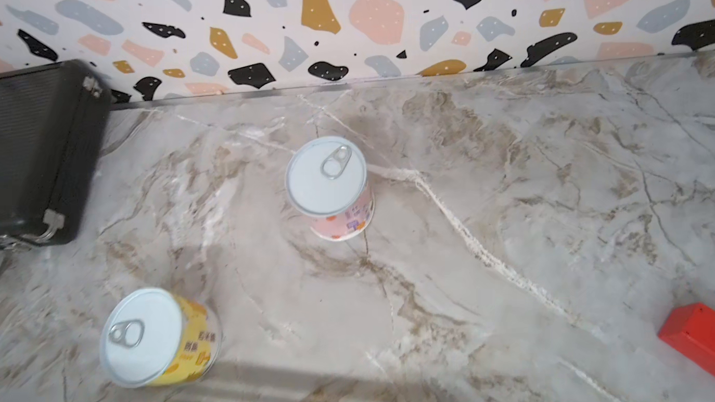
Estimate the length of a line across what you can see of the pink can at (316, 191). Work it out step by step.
True size ≈ 7.4 cm
Edges: (288, 197), (369, 181)
Apparent size = sqrt((369 - 288)^2 + (197 - 181)^2) = 83 px
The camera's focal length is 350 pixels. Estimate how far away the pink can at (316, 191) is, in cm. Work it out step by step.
Depth = focal length * true size / apparent size = 350 * 7.4 / 83 = 31.2 cm
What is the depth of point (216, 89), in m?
0.472
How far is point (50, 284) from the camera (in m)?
0.399
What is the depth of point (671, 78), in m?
0.351
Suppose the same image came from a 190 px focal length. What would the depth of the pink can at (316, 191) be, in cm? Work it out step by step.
Depth = focal length * true size / apparent size = 190 * 7.4 / 83 = 16.9 cm
